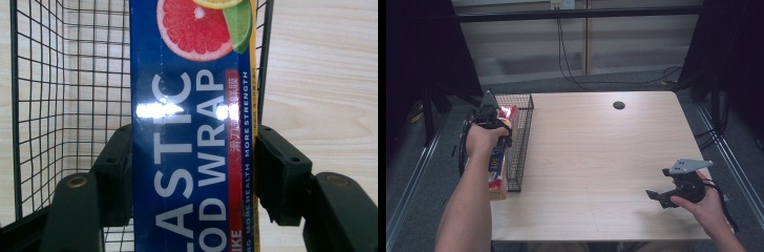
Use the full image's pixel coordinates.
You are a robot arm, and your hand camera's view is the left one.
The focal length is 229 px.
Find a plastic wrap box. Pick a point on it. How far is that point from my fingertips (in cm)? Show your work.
Where the fingertips would meet: at (190, 141), depth ≈ 11.4 cm
Plastic wrap box: at (192, 126), depth ≈ 7.2 cm
Ahead = object depth − fingertip depth = 7.2 − 11.4 = -4.2 cm
Right of the fingertips ≈ -0.3 cm
Down from the fingertips ≈ -0.7 cm
Straight-line distance = √(ahead² + right² + down²) = √((-4.2)² + (-0.3)² + (-0.7)²) = 4.3 cm
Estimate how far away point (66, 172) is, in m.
0.215
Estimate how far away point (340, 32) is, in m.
0.222
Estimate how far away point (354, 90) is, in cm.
23.1
